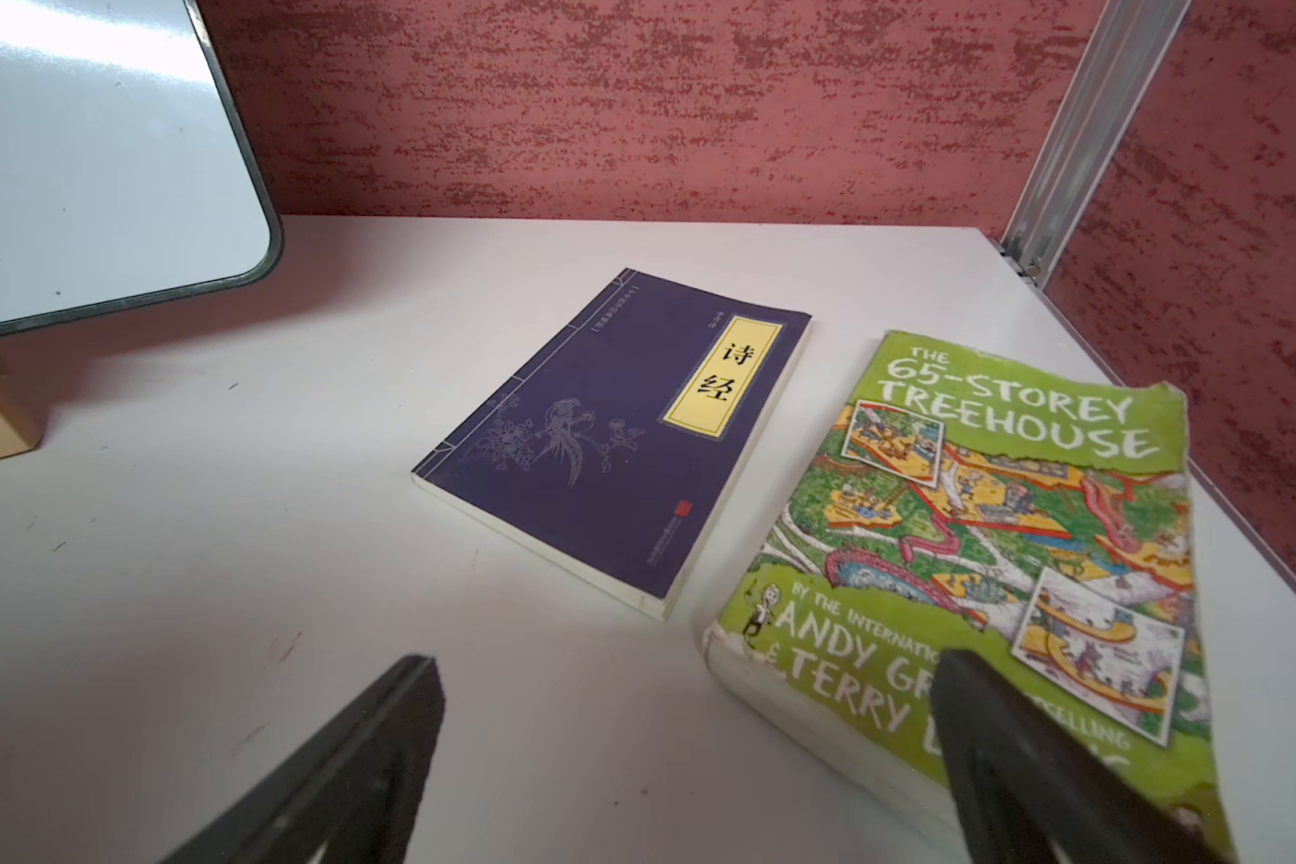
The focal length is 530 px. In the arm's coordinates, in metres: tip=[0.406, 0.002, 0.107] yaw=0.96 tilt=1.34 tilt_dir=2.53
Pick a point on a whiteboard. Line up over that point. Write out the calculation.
Whiteboard: pixel (100, 188)
Spot straight below the gripper: (683, 831)
Gap right in the image ≈ -0.257 m
Gap up in the image ≈ 0.185 m
Image right, in the arm's axes = (cos(yaw), sin(yaw)) = (cos(0.96), sin(0.96)) = (0.574, 0.819)
Image up, in the arm's axes = (-sin(yaw), cos(yaw)) = (-0.819, 0.574)
Move = gap right * image right + gap up * image up = -0.257 * (0.574, 0.819) + 0.185 * (-0.819, 0.574) = (-0.299, -0.104) m
Goal = tip + move = (0.406, 0.002) + (-0.299, -0.104) = (0.107, -0.102) m
Distance to move = sqrt((-0.299)^2 + (-0.104)^2) = 0.317 m
Lined up before the move (within 0.02 m)? 0.317 >= 0.02, so no
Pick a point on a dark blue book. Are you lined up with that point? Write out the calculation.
Dark blue book: pixel (597, 457)
Spot straight below the gripper: (683, 831)
Gap right in the image ≈ -0.040 m
Gap up in the image ≈ 0.125 m
Image right, in the arm's axes = (cos(yaw), sin(yaw)) = (cos(0.96), sin(0.96)) = (0.574, 0.819)
Image up, in the arm's axes = (-sin(yaw), cos(yaw)) = (-0.819, 0.574)
Move = gap right * image right + gap up * image up = -0.040 * (0.574, 0.819) + 0.125 * (-0.819, 0.574) = (-0.125, 0.039) m
Goal = tip + move = (0.406, 0.002) + (-0.125, 0.039) = (0.281, 0.041) m
Distance to move = sqrt((-0.125)^2 + 0.039^2) = 0.131 m
Lined up (within 0.02 m)? 0.131 >= 0.02, so no
